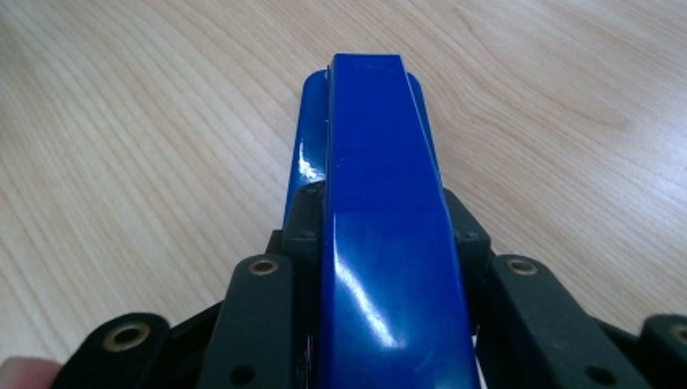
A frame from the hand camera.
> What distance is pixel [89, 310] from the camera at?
Approx. 0.112 meters
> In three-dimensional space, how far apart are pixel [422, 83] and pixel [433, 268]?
Approx. 0.113 meters
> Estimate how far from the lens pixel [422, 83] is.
Approx. 0.158 meters
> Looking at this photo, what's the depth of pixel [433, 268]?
Approx. 0.067 meters
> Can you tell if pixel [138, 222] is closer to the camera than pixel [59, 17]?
Yes
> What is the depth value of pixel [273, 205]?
Approx. 0.130 meters
